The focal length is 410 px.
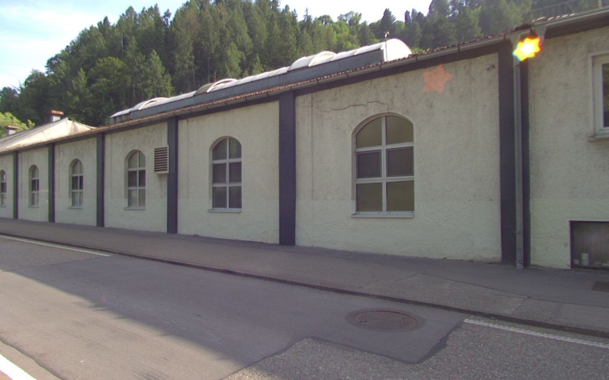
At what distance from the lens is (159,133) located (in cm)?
1415

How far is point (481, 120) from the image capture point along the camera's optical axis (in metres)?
8.15

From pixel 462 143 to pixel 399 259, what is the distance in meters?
2.60

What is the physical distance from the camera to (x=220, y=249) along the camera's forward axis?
417 inches

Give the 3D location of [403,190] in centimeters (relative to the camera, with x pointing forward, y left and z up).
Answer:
(916, -208, 0)

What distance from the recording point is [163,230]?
545 inches

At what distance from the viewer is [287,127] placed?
34.9 feet

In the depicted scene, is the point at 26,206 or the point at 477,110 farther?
the point at 26,206

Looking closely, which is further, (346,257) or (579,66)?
(346,257)

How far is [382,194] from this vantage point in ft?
31.3

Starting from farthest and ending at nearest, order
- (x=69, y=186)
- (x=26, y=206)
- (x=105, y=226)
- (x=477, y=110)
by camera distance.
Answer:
(x=26, y=206), (x=69, y=186), (x=105, y=226), (x=477, y=110)

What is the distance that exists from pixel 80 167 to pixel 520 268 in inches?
689

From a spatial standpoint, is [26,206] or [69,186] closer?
[69,186]

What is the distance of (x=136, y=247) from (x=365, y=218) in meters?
6.20

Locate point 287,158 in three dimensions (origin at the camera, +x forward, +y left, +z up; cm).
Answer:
(1061, 47, 80)

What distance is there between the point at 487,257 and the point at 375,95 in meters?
3.95

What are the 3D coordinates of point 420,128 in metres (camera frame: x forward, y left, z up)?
(8.82, -2.36, 1.23)

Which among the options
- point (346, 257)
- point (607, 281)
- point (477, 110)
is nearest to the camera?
point (607, 281)

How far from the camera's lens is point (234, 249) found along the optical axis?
1059cm

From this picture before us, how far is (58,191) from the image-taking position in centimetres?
1883

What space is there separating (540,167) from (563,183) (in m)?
0.43

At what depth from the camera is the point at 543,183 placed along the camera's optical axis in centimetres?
760

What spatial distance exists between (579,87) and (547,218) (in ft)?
7.10
